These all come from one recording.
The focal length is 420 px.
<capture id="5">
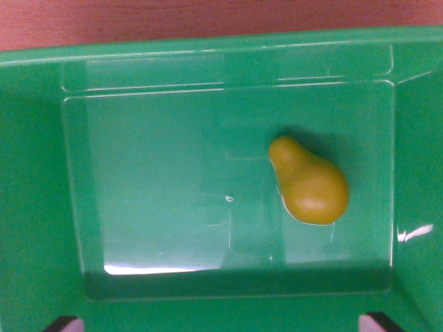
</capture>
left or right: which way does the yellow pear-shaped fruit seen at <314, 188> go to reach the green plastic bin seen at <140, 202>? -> Left
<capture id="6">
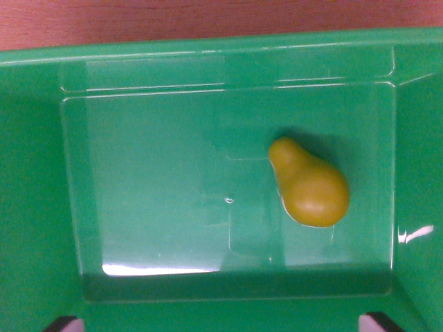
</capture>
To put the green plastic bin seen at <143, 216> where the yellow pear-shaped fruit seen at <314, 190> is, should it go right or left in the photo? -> Right
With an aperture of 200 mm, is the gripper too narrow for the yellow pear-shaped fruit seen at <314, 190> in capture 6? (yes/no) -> No
